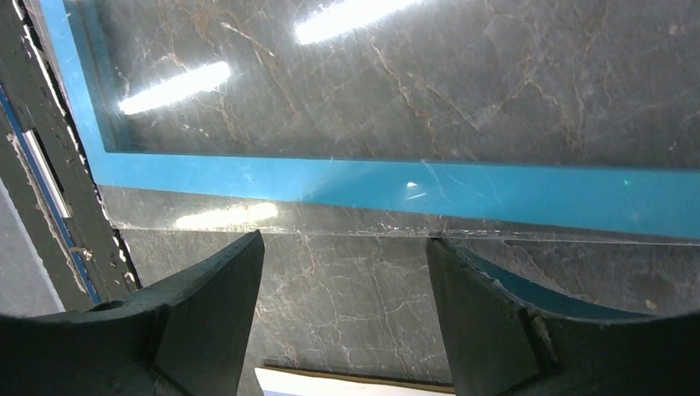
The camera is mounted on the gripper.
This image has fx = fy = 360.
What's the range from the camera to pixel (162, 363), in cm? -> 6.8 cm.
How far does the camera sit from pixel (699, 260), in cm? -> 12.1 cm.
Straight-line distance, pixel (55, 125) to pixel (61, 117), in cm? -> 1.1 cm.
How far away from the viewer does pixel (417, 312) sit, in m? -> 0.173 m.
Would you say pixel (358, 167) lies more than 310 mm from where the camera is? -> No.
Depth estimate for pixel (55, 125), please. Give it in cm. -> 24.9 cm.
